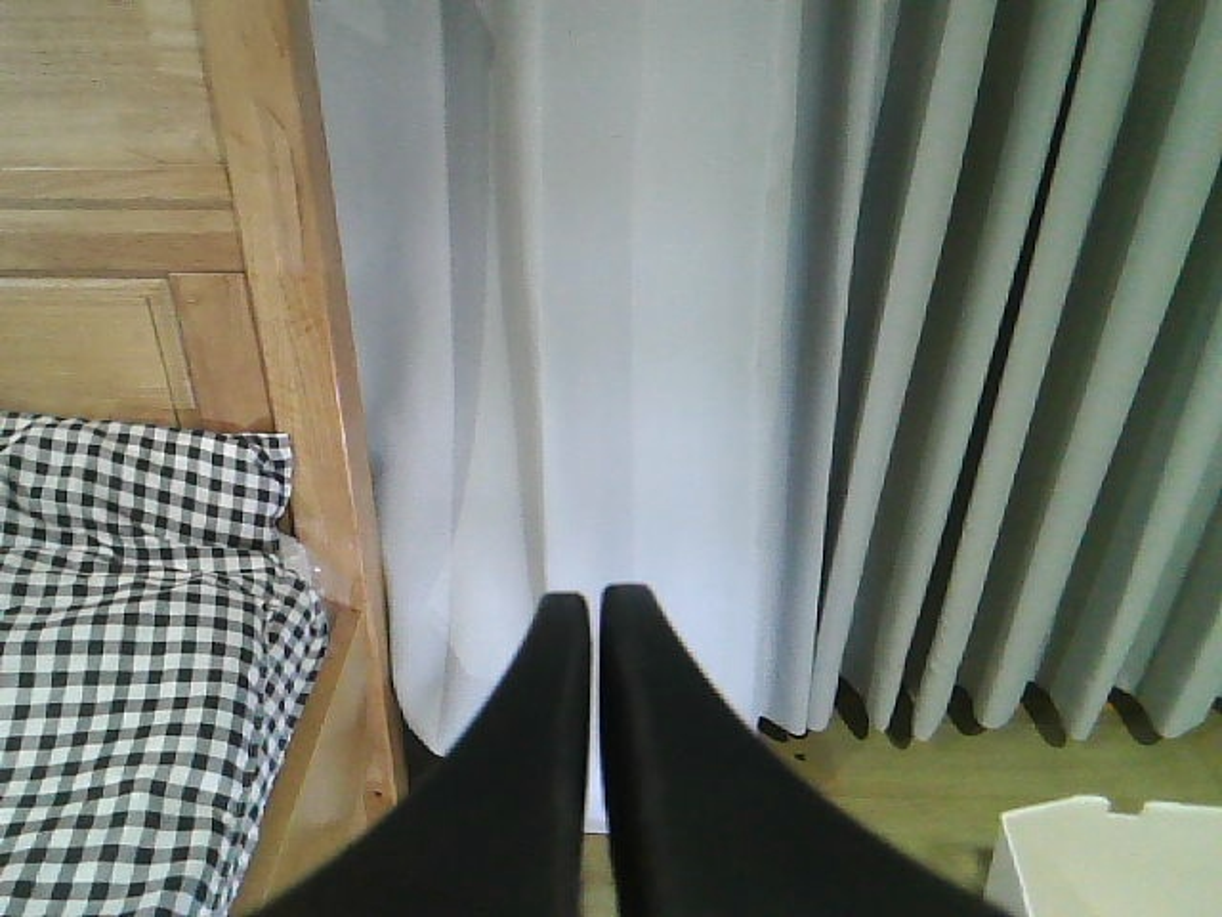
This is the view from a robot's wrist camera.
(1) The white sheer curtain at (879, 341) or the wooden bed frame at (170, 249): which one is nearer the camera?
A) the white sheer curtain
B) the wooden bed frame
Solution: B
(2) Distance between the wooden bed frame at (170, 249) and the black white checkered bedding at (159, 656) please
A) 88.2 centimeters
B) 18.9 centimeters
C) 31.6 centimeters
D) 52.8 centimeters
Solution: C
